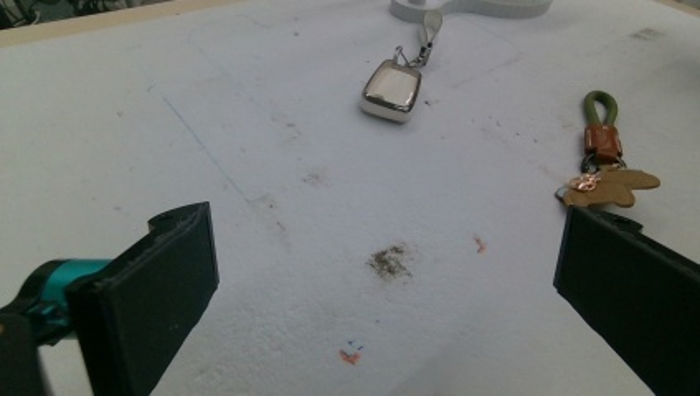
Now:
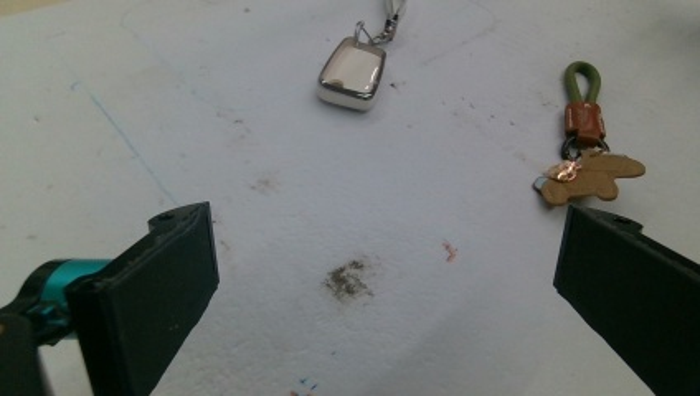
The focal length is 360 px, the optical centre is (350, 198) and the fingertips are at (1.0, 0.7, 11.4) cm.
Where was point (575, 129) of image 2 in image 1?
[594, 147]
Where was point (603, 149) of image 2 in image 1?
[620, 165]
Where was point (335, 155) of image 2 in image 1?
[377, 158]
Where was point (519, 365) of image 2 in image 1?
[544, 344]
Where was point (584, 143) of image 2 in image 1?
[602, 160]
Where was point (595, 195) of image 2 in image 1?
[613, 202]
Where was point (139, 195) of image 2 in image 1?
[206, 180]
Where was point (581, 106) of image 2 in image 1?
[600, 128]
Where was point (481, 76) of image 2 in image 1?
[506, 99]
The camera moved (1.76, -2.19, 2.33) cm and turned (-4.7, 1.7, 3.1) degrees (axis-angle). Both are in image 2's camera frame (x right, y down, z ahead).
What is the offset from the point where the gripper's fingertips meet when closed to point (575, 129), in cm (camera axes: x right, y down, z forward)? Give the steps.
In image 1: (594, 147)
Lens distortion: small
With the camera's turn undone = (594, 147) rotated by (4.7, -1.7, -3.1) degrees = (579, 105)
Disparity in y = 105 − 129 = -24 px
Pixels from centre = 105 − 198 = -93 px
Depth = (focal length × move down − pixels from centre × move ahead) / disparity = (360 × (-2.19) − (-93) × 2.33) / (-24) = (-788.4 − (-216.69)) / (-24) = -571.71 / (-24) = 23.8 cm
Right of the camera = (x − centre x) × depth / focal length = (575 − 350) × 23.8 / 360 = 14.9 cm
Down from the camera = (y − centre y) × depth / focal length = (129 − 198) × 23.8 / 360 = -4.6 cm
Offset = (right, down, depth) − fingertips = (14.9, -4.6, 23.8) − (1.0, 0.7, 11.4) = (13.9, -5.3, 12.4) cm
Between the fingers? no
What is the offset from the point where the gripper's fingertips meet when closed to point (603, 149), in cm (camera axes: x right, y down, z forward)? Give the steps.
In image 1: (620, 165)
Lens distortion: small
With the camera's turn undone = (620, 165) rotated by (4.7, -1.7, -3.1) degrees = (604, 122)
Disparity in y = 122 − 149 = -27 px
Pixels from centre = 122 − 198 = -76 px
Depth = (focal length × move down − pixels from centre × move ahead) / disparity = (360 × (-2.19) − (-76) × 2.33) / (-27) = (-788.4 − (-177.08)) / (-27) = -611.32 / (-27) = 22.6 cm
Right of the camera ≈ 16.1 cm
Down from the camera ≈ -3.1 cm
Offset = (right, down, depth) − fingertips = (16.1, -3.1, 22.6) − (1.0, 0.7, 11.4) = (15.1, -3.8, 11.2) cm
Between the fingers? no
